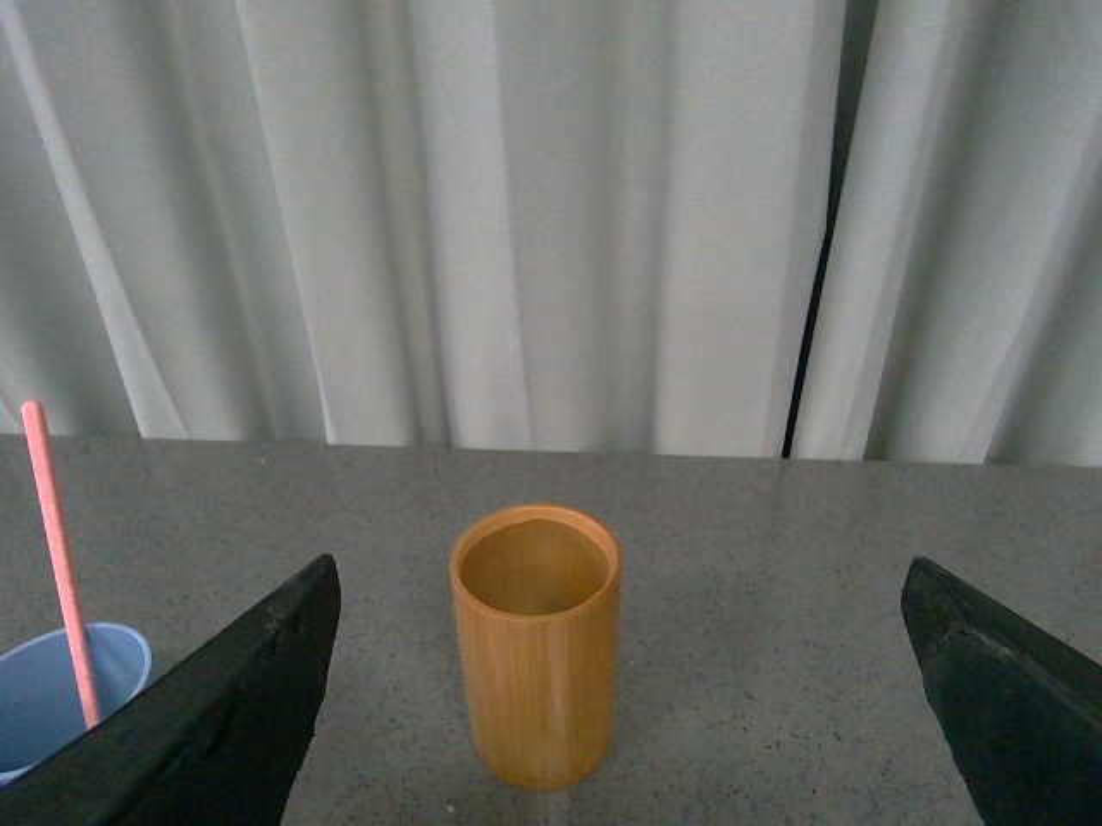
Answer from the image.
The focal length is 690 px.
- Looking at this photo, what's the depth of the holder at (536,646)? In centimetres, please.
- about 29.8 centimetres
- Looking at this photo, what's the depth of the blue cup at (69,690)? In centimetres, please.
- about 32.8 centimetres
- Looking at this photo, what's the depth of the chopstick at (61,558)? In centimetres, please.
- about 31.4 centimetres
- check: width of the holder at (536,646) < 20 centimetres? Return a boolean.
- true
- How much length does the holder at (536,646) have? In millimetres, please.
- about 149 millimetres
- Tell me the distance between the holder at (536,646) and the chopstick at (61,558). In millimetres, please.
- about 223 millimetres
